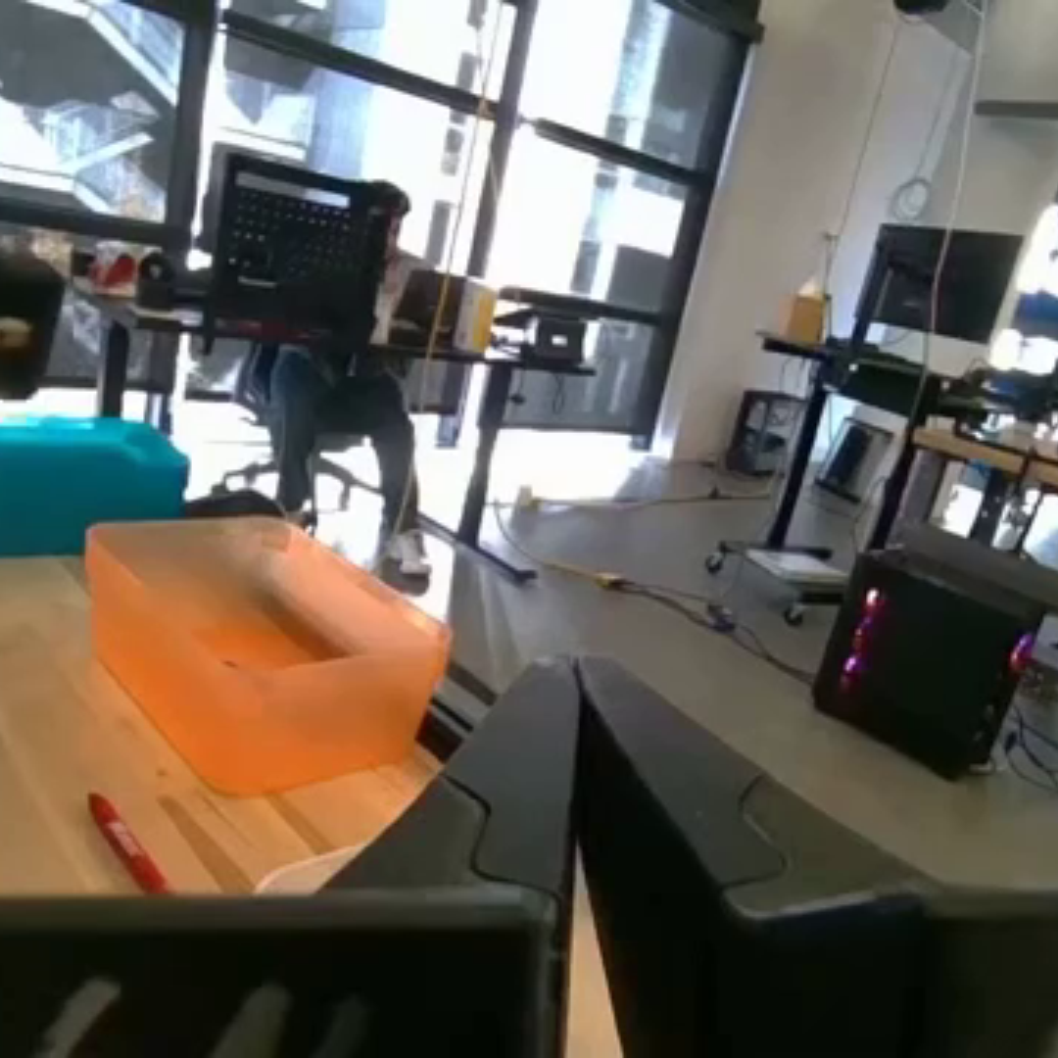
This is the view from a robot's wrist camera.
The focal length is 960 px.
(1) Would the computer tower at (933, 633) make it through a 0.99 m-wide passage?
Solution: Yes
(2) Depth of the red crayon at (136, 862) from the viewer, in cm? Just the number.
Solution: 36.6
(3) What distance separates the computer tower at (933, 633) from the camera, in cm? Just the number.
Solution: 260.8
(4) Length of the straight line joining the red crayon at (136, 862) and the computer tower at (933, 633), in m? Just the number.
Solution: 2.620
